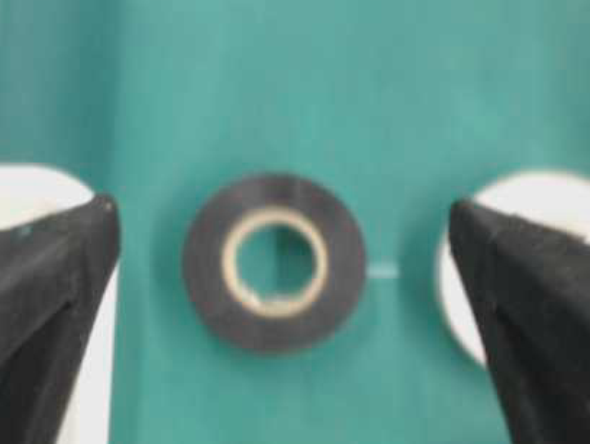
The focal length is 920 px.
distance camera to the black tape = 35.7 cm
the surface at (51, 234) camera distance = 12.4 cm
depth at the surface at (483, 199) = 34.3 cm
